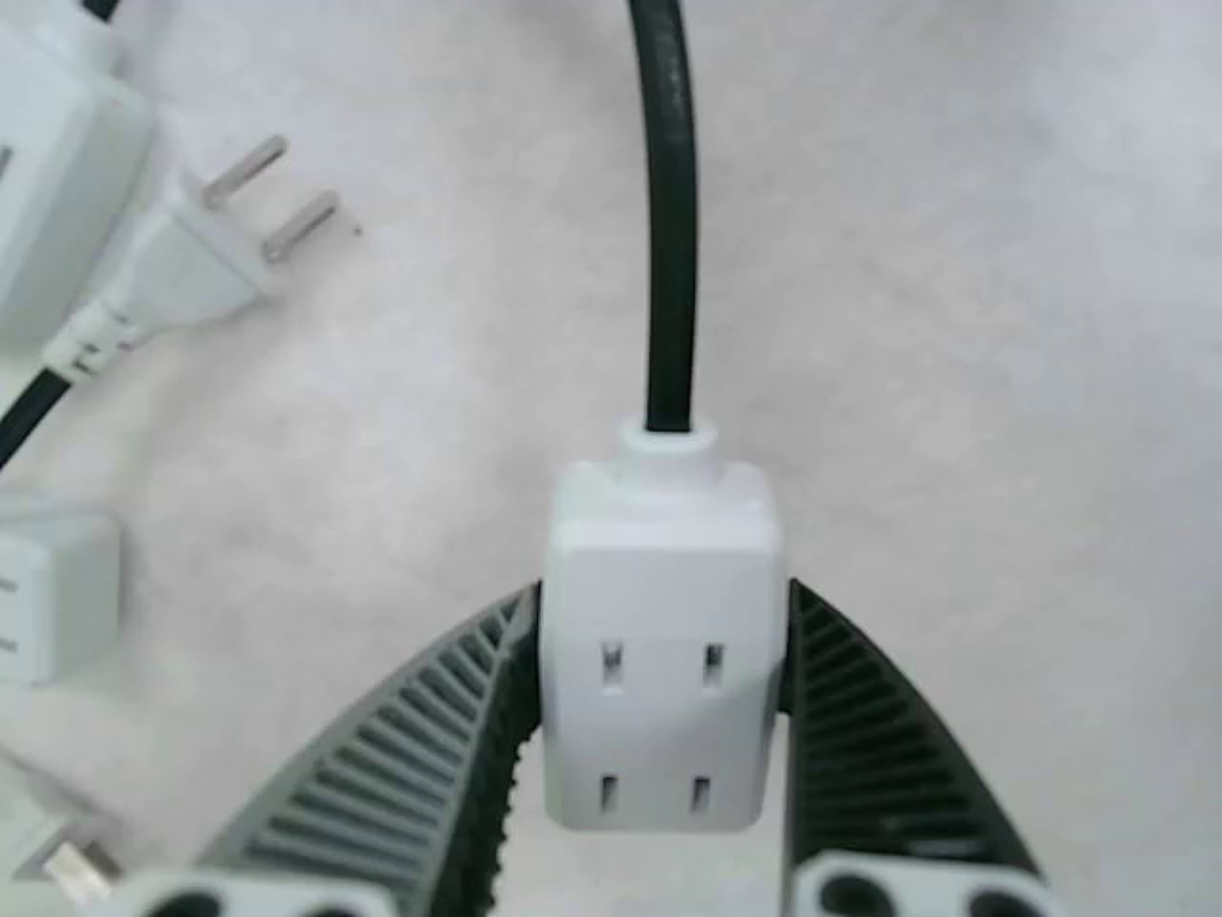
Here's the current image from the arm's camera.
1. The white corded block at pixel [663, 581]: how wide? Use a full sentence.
The true width of the white corded block at pixel [663, 581] is 0.03 m.
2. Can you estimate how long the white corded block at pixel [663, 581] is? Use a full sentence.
Lengthwise, the white corded block at pixel [663, 581] comes in at around 0.05 m.
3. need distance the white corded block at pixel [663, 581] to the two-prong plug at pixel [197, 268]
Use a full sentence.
Taking depth into account, the white corded block at pixel [663, 581] and the two-prong plug at pixel [197, 268] are 0.09 m apart.
